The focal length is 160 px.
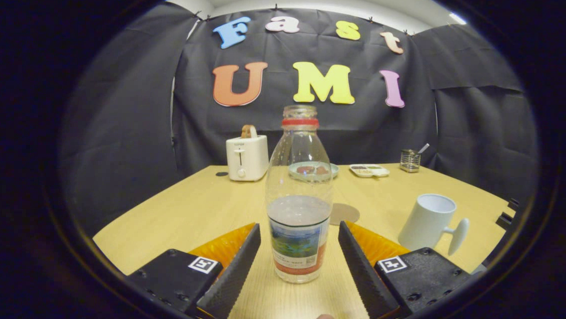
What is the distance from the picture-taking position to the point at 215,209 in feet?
1.103

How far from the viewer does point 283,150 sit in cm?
13.0

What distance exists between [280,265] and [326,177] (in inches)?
4.74

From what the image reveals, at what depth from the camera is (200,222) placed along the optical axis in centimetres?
27.8

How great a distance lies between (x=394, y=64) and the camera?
0.782 meters

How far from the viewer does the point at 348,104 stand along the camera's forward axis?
830mm

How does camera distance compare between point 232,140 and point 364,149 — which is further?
point 364,149

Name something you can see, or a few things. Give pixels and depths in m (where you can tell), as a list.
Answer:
- cup (428, 221): 0.155 m
- bottle (299, 197): 0.122 m
- round coaster (344, 213): 0.303 m
- wire holder (410, 160)
- toaster (246, 158): 0.551 m
- small tray (369, 170): 0.618 m

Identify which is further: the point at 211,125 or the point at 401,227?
the point at 211,125

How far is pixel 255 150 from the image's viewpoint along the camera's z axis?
55.3cm

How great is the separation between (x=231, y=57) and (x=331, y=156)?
0.899m

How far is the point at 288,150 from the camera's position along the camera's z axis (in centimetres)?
12.8

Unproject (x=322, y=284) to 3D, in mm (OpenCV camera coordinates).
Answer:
(42, 176, 139)

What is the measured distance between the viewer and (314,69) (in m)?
0.798

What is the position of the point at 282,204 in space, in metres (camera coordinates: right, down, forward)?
(-0.001, 0.041, 0.125)

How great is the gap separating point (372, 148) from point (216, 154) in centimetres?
88.9

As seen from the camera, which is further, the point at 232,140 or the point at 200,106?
the point at 200,106
